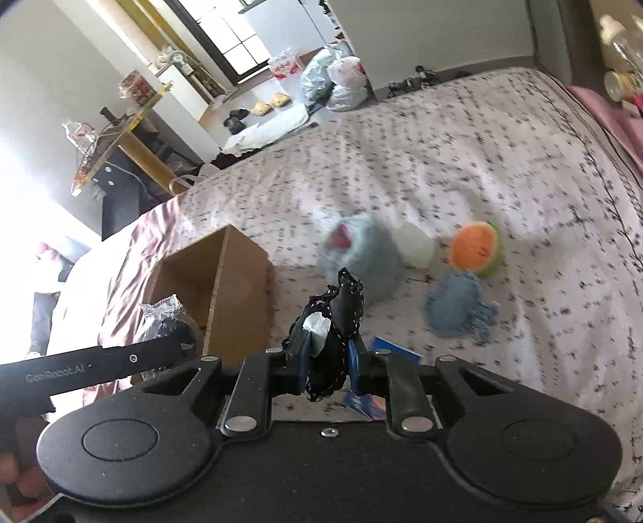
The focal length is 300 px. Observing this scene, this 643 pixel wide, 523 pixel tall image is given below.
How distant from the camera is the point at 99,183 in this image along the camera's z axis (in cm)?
124.1

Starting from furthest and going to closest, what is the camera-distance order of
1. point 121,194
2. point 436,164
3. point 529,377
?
point 121,194, point 436,164, point 529,377

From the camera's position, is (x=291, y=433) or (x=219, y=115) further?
(x=219, y=115)

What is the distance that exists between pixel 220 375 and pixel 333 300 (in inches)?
2.62

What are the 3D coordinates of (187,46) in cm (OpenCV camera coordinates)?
(-151.2, -231.0, 226.7)

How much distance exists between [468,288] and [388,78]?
1.384m

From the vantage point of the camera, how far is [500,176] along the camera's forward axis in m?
0.316

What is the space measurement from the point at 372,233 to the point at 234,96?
3012 mm

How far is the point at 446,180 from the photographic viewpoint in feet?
1.172

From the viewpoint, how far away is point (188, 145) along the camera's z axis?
1595mm

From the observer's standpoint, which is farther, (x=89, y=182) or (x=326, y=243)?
(x=89, y=182)

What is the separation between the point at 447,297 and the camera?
0.861 ft

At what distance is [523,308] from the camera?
236 millimetres

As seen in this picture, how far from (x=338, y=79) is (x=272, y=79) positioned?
4.672ft

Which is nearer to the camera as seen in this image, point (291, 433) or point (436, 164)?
point (291, 433)

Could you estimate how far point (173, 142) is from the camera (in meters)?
1.521

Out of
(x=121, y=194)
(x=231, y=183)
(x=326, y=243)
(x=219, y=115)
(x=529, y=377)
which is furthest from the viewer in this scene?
(x=219, y=115)

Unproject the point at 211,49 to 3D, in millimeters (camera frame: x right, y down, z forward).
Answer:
(-1247, -2265, 2368)

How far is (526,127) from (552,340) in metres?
0.291

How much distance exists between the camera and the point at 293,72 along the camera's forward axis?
6.913ft

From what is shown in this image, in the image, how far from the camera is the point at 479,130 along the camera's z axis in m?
0.363

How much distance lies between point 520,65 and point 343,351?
1.673 metres

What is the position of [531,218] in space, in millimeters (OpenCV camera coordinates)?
(222, -51, 274)
